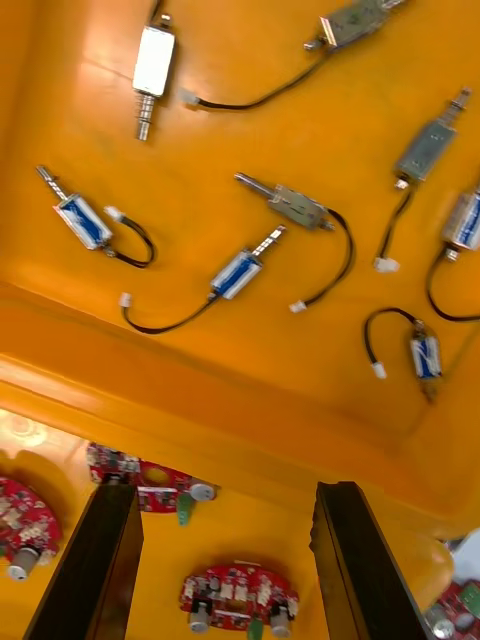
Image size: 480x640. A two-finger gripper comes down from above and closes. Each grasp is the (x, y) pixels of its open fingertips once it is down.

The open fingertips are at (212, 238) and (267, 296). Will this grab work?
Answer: Yes

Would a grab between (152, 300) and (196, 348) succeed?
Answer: No

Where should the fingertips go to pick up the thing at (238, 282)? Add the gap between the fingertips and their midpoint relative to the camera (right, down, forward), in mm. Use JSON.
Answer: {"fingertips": [[215, 247], [260, 291]], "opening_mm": 37, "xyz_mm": [5, -24, 233]}

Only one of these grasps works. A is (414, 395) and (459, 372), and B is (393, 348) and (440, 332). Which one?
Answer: B

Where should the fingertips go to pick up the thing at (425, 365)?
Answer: [[390, 355], [447, 337]]

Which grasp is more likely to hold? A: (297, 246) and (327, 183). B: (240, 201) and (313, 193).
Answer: A

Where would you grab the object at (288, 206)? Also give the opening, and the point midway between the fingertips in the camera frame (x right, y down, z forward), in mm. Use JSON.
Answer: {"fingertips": [[261, 226], [292, 167]], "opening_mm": 36, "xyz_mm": [26, -63, 220]}

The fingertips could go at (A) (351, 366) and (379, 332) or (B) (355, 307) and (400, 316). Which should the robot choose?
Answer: A

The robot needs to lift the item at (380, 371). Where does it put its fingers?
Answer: [[344, 337], [388, 348]]

